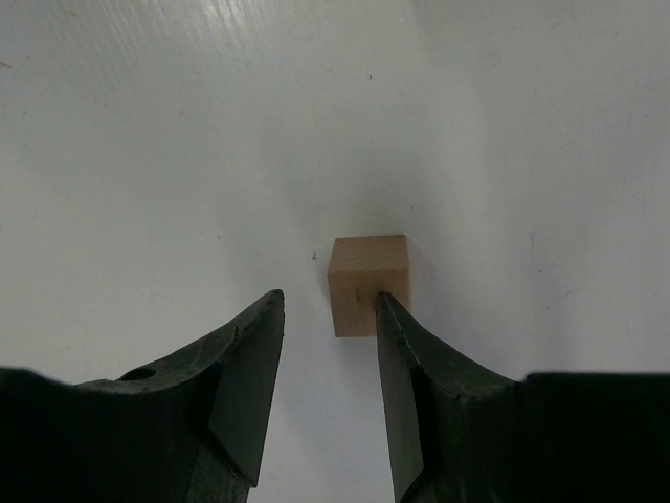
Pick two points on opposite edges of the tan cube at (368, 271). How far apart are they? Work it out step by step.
Real size ≈ 3.9 cm
Opposite edges: (367, 237), (371, 335)
Apparent size = √((371 − 367)² + (335 − 237)²) = 98 px
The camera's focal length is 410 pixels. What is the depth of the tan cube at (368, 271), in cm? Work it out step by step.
Depth = focal length × real size ÷ apparent size = 410 × 3.9 ÷ 98 = 16.3 cm
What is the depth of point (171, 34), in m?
0.141
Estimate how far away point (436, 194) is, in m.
0.161
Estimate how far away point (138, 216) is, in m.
0.175
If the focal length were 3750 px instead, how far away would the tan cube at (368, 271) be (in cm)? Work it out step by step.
Depth = focal length × real size ÷ apparent size = 3750 × 3.9 ÷ 98 = 149.2 cm
